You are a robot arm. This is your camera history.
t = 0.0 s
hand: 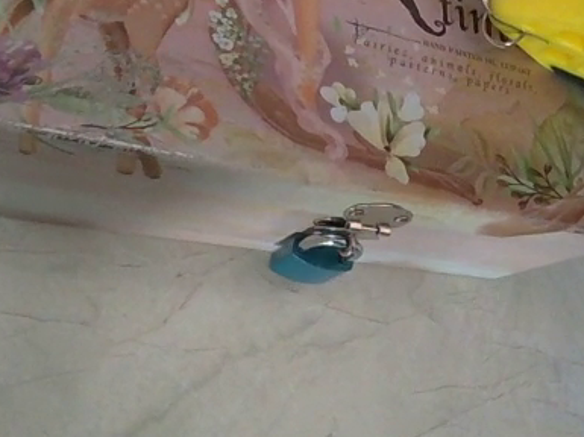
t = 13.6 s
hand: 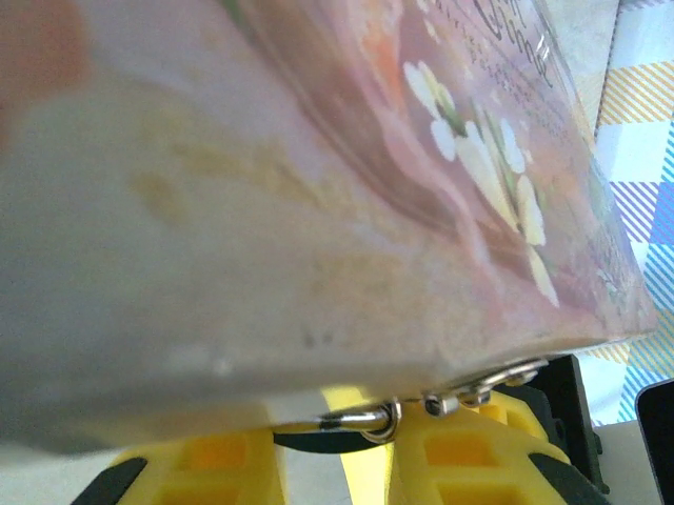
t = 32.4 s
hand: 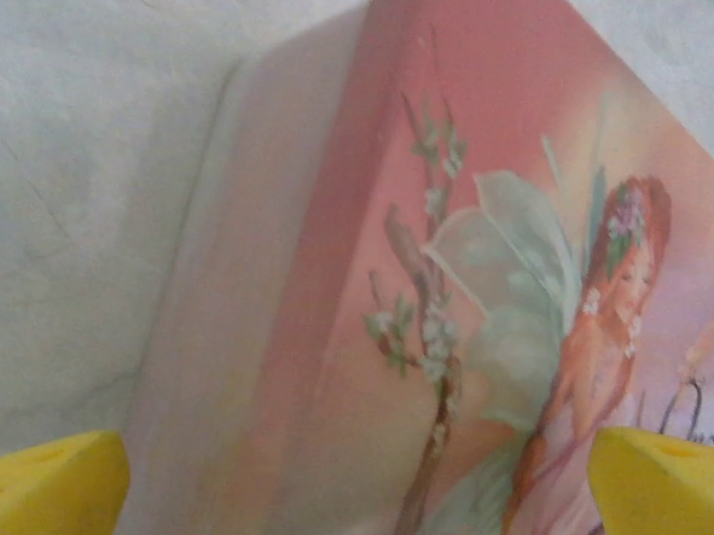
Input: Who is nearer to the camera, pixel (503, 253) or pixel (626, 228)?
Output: pixel (503, 253)
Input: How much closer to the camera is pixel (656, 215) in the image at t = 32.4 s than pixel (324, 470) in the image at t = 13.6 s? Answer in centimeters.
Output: 14.5 cm
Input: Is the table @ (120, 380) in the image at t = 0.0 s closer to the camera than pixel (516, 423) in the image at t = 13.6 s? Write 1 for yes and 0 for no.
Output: 0
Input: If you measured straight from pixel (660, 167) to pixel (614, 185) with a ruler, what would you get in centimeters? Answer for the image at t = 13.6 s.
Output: about 5.8 cm
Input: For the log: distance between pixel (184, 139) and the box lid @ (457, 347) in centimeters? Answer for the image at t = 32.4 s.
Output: about 9.4 cm
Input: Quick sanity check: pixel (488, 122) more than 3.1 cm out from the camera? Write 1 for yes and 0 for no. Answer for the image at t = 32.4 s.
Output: 1
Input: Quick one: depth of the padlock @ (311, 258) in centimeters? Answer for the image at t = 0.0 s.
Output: about 20.6 cm
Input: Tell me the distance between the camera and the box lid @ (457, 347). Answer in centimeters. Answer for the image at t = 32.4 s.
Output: about 7.7 cm
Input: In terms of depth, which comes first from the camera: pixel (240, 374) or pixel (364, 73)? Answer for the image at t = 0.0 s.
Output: pixel (364, 73)
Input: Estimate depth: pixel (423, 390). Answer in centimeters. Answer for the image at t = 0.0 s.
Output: about 25.8 cm
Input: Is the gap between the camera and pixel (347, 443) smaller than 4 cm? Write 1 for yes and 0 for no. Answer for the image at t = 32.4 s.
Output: 0
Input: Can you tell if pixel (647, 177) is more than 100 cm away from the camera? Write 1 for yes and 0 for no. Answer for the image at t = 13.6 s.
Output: 0
